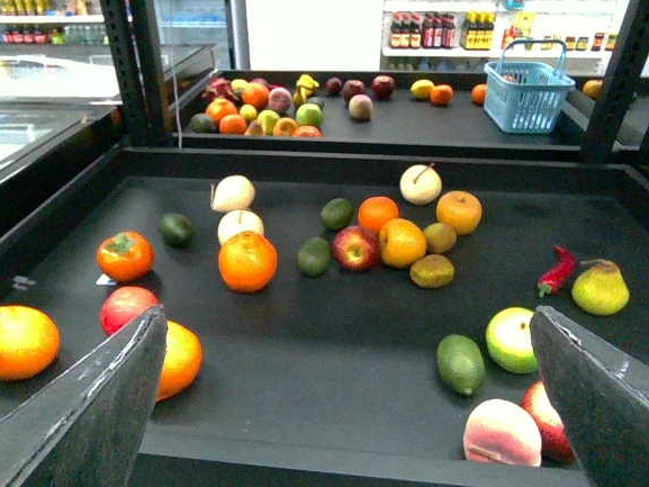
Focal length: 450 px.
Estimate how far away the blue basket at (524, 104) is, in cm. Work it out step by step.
Real span ≈ 26.7 cm
Edge pixels: (487, 86), (574, 86)
Apparent span = 574 - 487 = 87 px
Depth = focal length * real span / apparent span = 450 * 26.7 / 87 = 138.1 cm
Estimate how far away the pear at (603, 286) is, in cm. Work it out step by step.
Real span ≈ 8.1 cm
Edge pixels: (590, 313), (615, 264)
Apparent span = sqrt((615 - 590)^2 + (313 - 264)^2) = 55 px
Depth = focal length * real span / apparent span = 450 * 8.1 / 55 = 66.3 cm
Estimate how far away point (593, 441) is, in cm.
8.2
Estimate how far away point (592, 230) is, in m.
0.89
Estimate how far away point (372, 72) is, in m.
1.88
